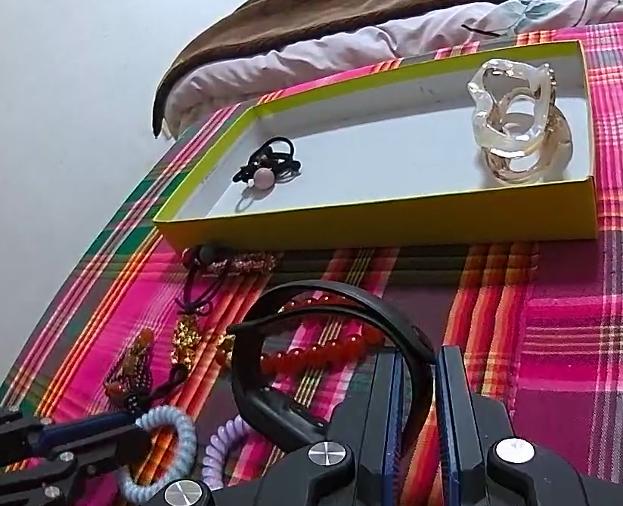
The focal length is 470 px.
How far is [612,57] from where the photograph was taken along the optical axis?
10.51 inches

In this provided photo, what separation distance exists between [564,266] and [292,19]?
87.9 cm

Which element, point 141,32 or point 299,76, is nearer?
point 299,76

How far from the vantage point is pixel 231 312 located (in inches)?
10.23

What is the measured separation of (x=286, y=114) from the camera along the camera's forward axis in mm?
387

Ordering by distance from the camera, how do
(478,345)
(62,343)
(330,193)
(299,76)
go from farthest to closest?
(299,76), (62,343), (330,193), (478,345)

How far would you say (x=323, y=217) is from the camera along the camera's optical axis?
0.756 ft

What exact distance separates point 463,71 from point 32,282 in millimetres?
1387

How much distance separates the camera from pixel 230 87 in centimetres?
83.9

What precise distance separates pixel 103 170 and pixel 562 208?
5.115 ft

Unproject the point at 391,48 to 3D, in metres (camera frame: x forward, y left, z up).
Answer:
(0.668, -0.113, 0.319)

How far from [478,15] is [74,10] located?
138.4 centimetres

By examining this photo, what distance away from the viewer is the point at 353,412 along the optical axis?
9.2cm

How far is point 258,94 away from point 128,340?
64.1 cm

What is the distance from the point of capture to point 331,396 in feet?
0.616

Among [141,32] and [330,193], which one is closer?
[330,193]

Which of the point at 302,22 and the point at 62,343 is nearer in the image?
the point at 62,343

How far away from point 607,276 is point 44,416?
1.172 ft

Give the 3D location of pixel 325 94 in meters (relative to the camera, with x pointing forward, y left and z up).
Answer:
(0.359, -0.008, 0.126)

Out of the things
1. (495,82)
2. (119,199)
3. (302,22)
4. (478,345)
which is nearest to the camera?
(478,345)

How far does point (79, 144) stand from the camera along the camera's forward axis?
54.40 inches

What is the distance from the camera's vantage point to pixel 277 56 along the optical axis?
78.7cm

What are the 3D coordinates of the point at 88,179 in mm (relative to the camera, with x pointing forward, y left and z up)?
(1418, 759, 234)
